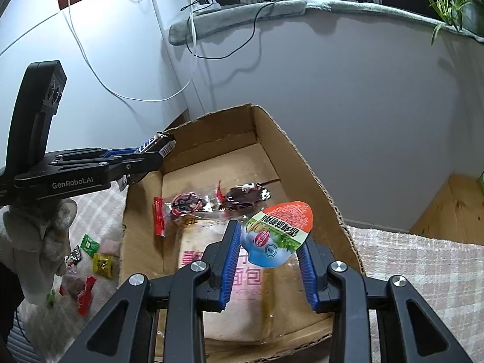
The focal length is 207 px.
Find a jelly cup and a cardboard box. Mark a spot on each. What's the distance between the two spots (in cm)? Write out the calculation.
Jelly cup: at (279, 234), depth: about 10.4 cm
Cardboard box: at (298, 165), depth: about 18.5 cm
Offset across the image: about 4.6 cm
Depth offset = 18.5 - 10.4 = 8.1 cm
Total distance = sqrt(offset across the image^2 + depth offset^2) = sqrt(4.6^2 + 8.1^2) = 9.3 cm
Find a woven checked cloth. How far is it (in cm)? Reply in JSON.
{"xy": [429, 265], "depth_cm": 14.3}
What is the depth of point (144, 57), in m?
0.469
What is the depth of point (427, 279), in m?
0.135
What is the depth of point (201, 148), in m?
0.278
